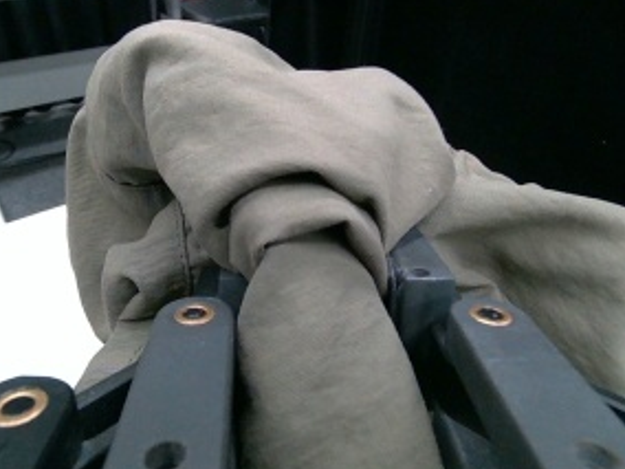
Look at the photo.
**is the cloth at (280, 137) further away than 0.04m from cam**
Yes.

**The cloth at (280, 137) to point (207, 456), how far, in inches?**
About 2.0in, straight-line.

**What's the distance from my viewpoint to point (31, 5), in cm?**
155.3cm or so.

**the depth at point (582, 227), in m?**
0.106m, roughly.

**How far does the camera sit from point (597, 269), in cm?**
About 10.4cm.

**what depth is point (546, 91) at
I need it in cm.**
Estimated at 108.3cm.

